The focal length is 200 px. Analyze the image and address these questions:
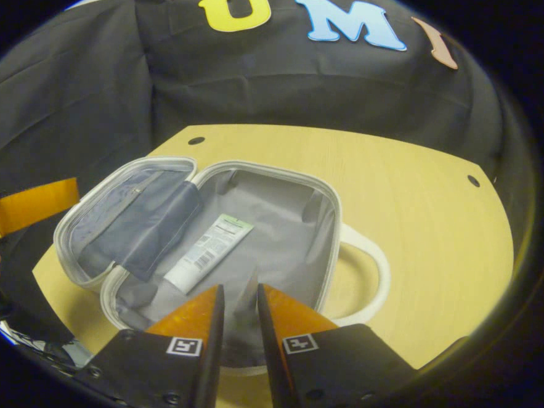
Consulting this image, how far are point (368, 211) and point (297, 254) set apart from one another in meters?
0.158

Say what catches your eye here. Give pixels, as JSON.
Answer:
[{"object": "table", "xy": [416, 179]}]

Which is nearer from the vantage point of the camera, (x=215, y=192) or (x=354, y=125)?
(x=215, y=192)

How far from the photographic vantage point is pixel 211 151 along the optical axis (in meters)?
0.496

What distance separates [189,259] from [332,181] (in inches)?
11.90

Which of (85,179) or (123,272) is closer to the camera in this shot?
(123,272)

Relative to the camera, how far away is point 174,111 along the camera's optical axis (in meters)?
0.805

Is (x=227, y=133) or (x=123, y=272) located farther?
(x=227, y=133)

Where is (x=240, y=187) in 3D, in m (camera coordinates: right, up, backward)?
(-0.053, 0.031, -0.326)

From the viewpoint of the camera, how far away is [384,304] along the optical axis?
19.2 centimetres

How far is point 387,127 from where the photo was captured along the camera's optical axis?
597 millimetres

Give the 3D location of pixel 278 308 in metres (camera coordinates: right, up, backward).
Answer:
(0.007, -0.073, -0.106)

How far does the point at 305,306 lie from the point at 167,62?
109.4 cm

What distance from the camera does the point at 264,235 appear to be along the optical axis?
11.14 inches

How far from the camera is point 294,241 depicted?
27.1 cm

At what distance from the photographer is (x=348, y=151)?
0.471 metres

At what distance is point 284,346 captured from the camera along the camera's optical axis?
0.062 metres

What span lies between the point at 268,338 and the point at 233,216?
24.4 centimetres
